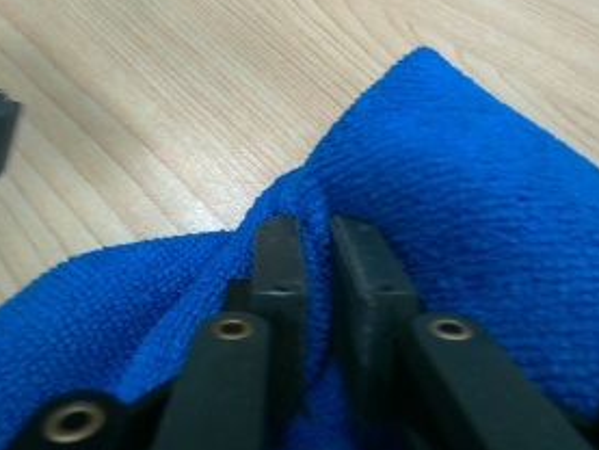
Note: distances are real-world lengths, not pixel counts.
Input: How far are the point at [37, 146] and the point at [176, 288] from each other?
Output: 0.100 meters
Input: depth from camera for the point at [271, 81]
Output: 0.163 meters
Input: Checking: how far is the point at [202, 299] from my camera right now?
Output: 0.083 meters
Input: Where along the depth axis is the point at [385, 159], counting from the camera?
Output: 0.082 meters
